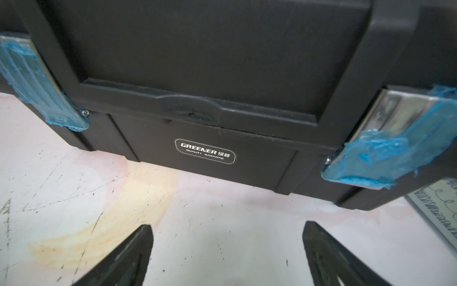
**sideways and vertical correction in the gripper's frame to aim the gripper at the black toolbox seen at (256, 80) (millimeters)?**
right by 17, up by 75

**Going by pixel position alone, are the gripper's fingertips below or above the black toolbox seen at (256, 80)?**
below

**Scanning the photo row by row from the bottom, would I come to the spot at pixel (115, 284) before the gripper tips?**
yes

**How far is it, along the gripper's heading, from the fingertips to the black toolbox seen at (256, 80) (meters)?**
0.039

